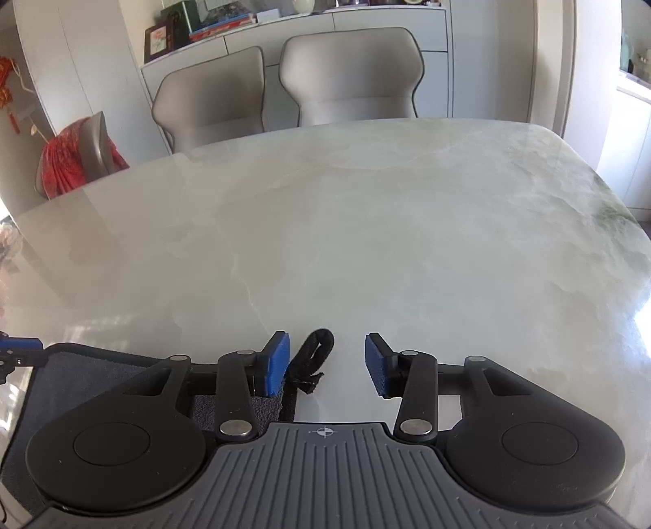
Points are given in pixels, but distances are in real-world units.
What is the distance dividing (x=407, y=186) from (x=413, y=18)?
1007mm

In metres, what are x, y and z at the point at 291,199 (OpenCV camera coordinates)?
(-0.041, -0.078, 0.338)

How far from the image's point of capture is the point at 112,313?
262 mm

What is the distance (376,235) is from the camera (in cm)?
27.8

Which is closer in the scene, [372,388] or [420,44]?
[372,388]

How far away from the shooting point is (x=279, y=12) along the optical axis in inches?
38.94

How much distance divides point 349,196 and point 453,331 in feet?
0.611

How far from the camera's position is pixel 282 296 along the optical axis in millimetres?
247

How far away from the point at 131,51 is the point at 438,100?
1.379 meters

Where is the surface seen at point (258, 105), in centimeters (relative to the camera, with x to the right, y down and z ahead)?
(-23.3, -54.4, 89.9)

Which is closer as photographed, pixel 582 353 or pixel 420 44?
pixel 582 353

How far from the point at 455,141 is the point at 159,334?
17.23 inches

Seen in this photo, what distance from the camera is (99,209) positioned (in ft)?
1.448

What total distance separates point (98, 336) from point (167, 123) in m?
0.997

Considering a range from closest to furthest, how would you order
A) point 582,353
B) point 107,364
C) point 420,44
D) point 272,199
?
point 582,353
point 107,364
point 272,199
point 420,44

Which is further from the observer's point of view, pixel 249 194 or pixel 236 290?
pixel 249 194

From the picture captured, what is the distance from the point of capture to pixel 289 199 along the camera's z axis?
33.9cm

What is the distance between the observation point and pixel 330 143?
0.423m

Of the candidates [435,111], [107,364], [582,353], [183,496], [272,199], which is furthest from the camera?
[435,111]

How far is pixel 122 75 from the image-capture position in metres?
0.973

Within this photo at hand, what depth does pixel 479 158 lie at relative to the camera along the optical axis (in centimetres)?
35.2

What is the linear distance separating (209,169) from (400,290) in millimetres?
359

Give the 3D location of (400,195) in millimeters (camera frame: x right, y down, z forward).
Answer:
(77, -78, 316)
